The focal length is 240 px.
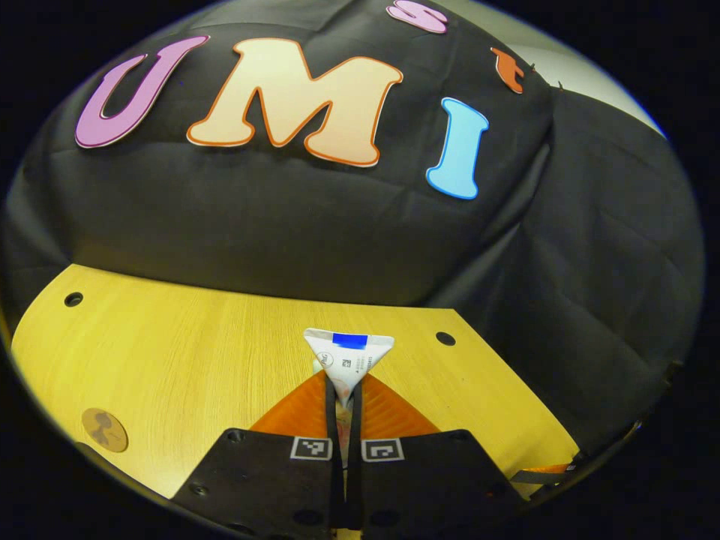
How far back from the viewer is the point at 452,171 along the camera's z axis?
483 millimetres

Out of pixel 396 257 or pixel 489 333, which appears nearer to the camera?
pixel 396 257

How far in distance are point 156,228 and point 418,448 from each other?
1.711 feet

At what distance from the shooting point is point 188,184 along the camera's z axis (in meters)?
0.32

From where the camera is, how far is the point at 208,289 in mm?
429

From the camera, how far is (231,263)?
1.424 ft

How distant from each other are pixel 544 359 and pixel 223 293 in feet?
2.85

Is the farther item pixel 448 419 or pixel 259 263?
pixel 259 263

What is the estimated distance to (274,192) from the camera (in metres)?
0.39

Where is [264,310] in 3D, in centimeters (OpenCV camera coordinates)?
(-19.0, 9.0, 44.5)

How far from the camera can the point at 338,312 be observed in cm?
52.4

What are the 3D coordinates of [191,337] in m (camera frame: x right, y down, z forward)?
(-0.266, 0.121, 0.300)

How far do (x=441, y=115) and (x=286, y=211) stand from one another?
1.340ft

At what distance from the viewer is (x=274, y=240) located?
1.442ft

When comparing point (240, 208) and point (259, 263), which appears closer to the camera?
point (240, 208)

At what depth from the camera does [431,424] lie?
0.08m

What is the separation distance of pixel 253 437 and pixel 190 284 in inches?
19.18

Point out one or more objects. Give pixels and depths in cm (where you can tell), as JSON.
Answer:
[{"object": "coaster", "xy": [103, 429]}, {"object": "white toothpaste tube", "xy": [349, 352], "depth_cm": 12.6}]
